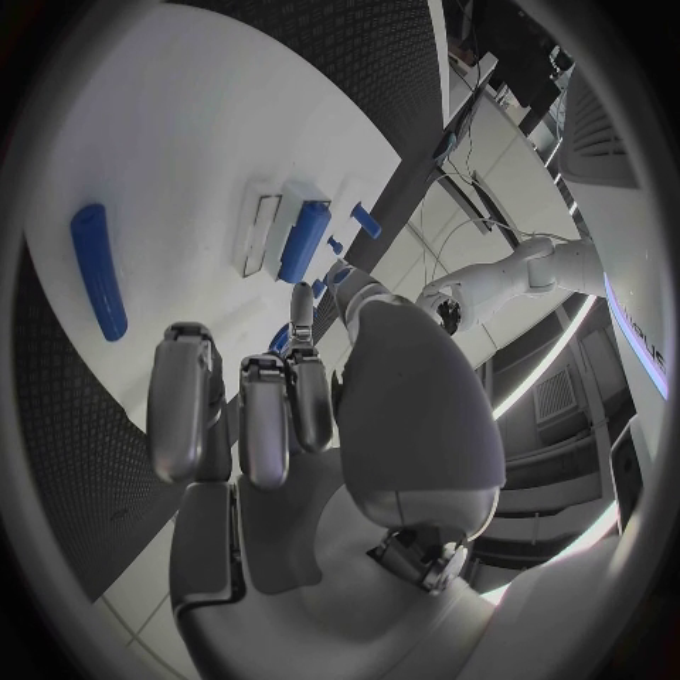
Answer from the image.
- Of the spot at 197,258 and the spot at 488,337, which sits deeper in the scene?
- The spot at 488,337.
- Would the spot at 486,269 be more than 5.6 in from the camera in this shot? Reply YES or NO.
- YES.
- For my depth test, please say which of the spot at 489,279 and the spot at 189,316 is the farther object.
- The spot at 489,279.
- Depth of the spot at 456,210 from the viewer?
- ~42.7 in.
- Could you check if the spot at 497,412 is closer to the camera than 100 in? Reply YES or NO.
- YES.
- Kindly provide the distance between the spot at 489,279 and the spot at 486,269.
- ~0.8 in.
